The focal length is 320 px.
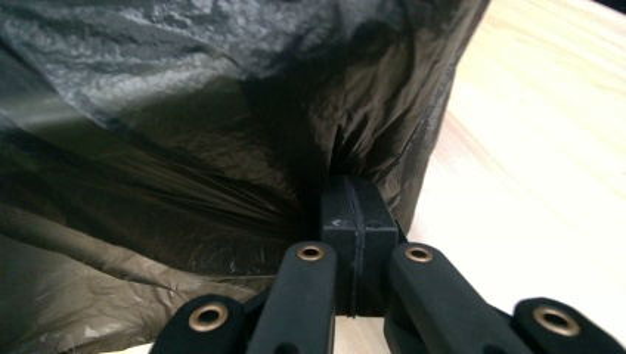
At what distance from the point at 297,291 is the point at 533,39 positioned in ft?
1.344

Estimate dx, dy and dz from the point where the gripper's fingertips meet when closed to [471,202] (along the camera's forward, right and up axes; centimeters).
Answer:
(13.2, 11.3, -1.3)

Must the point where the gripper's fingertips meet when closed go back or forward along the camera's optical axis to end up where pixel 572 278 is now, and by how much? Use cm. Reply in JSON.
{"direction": "forward", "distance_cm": 9.4}

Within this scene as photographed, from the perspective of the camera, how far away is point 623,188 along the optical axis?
23.6 cm

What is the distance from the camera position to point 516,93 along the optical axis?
30.3cm

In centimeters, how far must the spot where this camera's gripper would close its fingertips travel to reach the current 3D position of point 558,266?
19.1

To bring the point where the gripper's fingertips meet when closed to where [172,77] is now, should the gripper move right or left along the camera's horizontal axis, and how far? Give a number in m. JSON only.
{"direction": "left", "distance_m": 0.039}

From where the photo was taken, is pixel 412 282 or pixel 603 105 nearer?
pixel 412 282

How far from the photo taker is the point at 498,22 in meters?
0.369

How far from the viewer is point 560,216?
23.0 centimetres

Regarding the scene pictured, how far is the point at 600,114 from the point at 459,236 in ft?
0.589

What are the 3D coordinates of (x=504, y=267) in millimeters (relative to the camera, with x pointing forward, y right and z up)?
(215, 129, -61)

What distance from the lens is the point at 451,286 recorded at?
6.2 centimetres

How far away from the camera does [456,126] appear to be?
28.9 cm

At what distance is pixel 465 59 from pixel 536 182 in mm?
159

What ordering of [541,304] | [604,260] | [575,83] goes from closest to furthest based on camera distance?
[541,304] → [604,260] → [575,83]

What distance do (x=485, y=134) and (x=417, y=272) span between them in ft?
0.836

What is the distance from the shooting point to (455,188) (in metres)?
0.253

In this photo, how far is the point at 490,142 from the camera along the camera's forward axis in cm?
27.4

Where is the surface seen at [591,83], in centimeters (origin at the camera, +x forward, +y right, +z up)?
(29.9, 26.1, 8.8)

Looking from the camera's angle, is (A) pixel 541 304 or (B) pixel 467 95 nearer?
(A) pixel 541 304

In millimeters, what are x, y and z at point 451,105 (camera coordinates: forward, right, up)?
(304, 132, 68)

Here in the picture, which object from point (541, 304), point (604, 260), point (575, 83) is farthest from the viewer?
point (575, 83)

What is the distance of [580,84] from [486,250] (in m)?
0.204

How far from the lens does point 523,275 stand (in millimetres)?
211

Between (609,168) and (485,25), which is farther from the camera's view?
(485,25)

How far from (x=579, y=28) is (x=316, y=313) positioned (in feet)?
1.465
